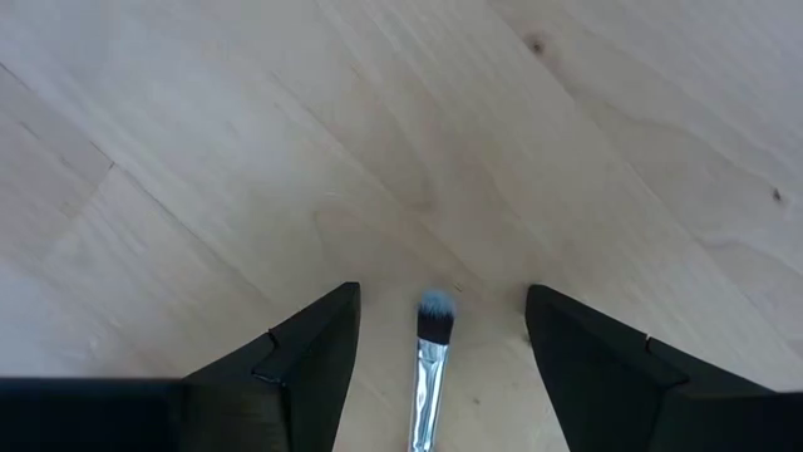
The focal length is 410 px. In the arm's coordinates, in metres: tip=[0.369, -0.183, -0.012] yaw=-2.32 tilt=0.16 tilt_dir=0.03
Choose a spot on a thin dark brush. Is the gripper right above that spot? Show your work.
Thin dark brush: at (433, 358)
Where the gripper would land: (442, 301)
Gap right in the image: about -0.002 m
Gap up in the image: about -0.011 m
Image right, in the arm's axes = (cos(yaw), sin(yaw)) = (cos(-2.32), sin(-2.32)) = (-0.681, -0.732)
Image up, in the arm's axes = (-sin(yaw), cos(yaw)) = (0.732, -0.681)
Move = gap right * image right + gap up * image up = -0.002 * (-0.681, -0.732) + (-0.011) * (0.732, -0.681) = (-0.007, 0.009) m
Target = tip + move = (0.369, -0.183) + (-0.007, 0.009) = (0.362, -0.174) m
Distance to move = sqrt((-0.007)^2 + 0.009^2) = 0.011 m
Lined up (within 0.02 m)? 0.011 < 0.02, so yes
